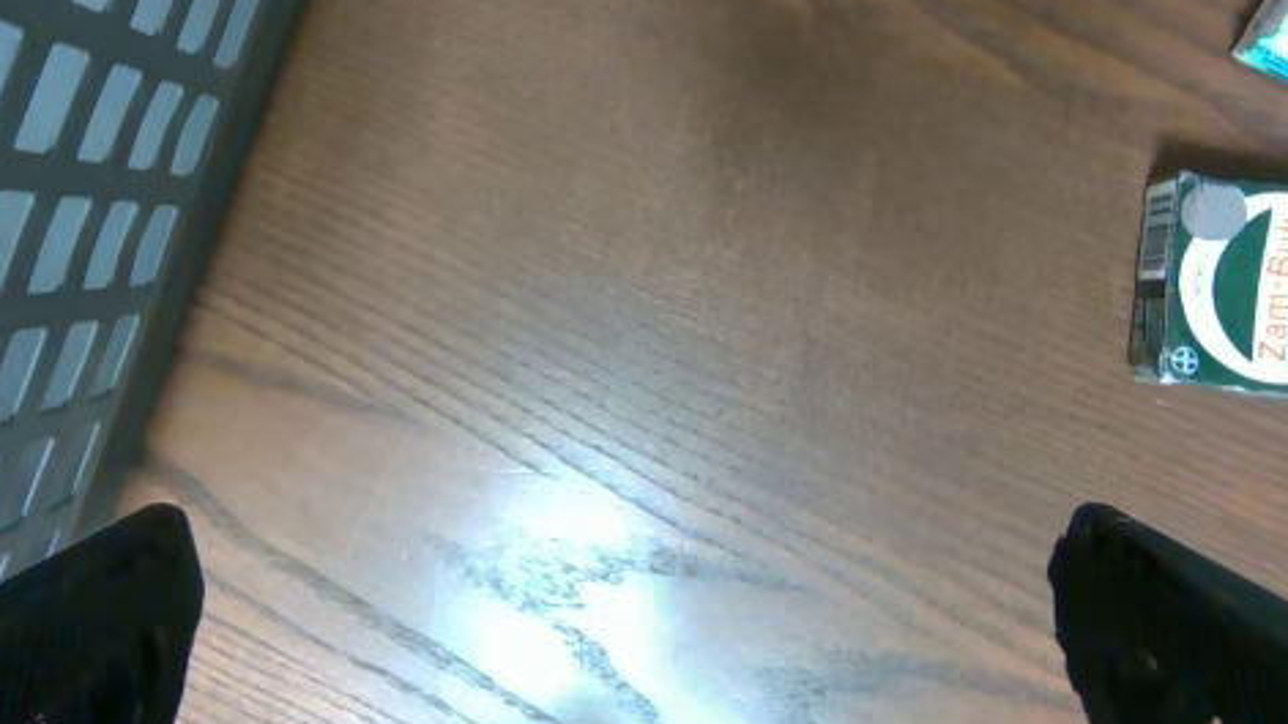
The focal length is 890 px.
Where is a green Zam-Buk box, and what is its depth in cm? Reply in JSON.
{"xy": [1270, 258], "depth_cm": 25.6}
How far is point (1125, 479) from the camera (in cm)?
28.1
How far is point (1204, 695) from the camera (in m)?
0.073
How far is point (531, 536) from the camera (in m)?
0.305
